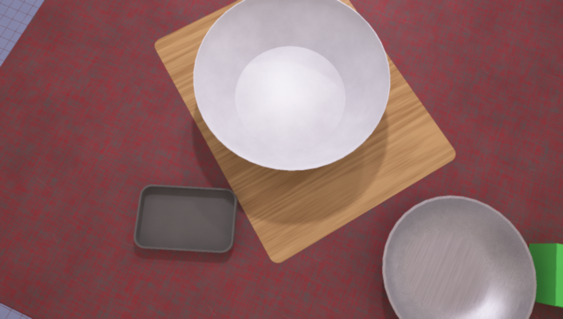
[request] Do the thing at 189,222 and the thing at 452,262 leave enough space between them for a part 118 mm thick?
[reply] Yes.
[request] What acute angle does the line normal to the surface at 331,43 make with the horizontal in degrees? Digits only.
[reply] 39
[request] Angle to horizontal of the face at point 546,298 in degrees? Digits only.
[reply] 90
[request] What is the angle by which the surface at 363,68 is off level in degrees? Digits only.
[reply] 55
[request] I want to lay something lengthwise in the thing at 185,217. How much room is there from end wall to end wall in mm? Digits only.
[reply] 114
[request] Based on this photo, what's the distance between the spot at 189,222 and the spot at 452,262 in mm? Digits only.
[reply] 322
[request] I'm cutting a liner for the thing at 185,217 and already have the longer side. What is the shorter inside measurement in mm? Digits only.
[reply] 72
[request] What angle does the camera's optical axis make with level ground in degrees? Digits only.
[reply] 77
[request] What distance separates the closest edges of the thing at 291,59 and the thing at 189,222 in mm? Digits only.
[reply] 53
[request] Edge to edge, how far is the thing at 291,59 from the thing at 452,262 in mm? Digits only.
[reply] 96
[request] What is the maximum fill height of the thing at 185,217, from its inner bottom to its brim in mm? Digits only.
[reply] 12
